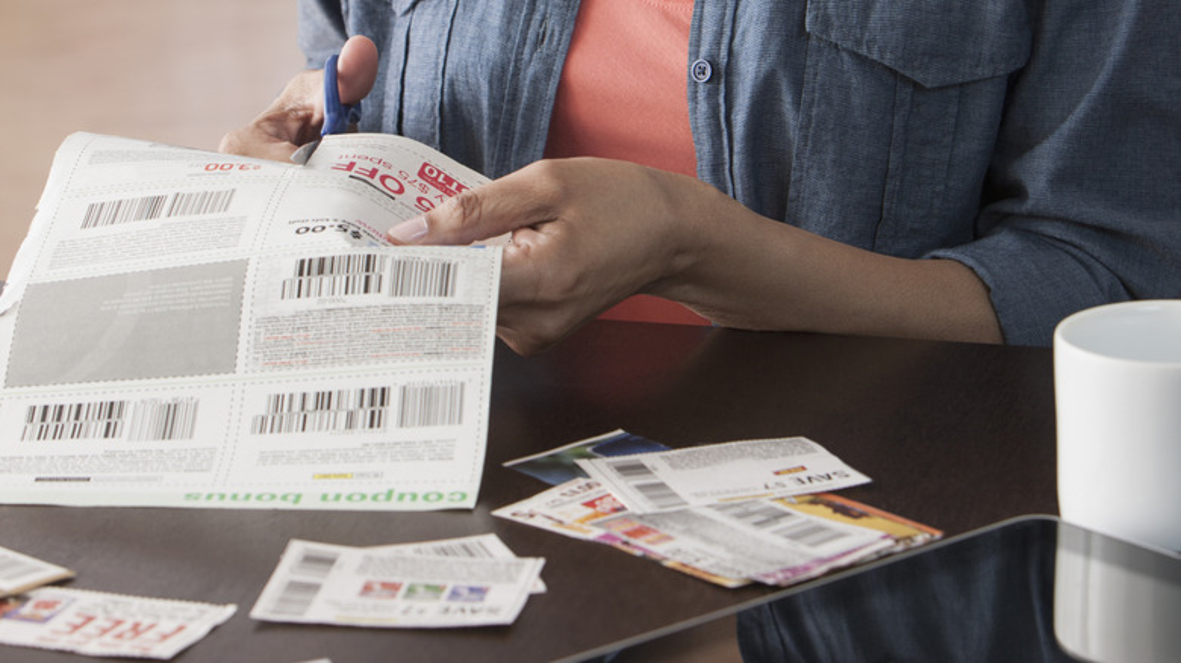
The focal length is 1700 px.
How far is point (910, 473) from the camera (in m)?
0.664
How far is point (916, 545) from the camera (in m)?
0.603
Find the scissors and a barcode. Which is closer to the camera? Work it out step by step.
Scissors: pixel (330, 112), depth ≈ 95.6 cm
Barcode: pixel (370, 277), depth ≈ 70.6 cm
Depths: 70.6 < 95.6
Closer: barcode
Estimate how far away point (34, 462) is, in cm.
68.4
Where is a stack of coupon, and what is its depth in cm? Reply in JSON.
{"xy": [715, 506], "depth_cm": 63.0}
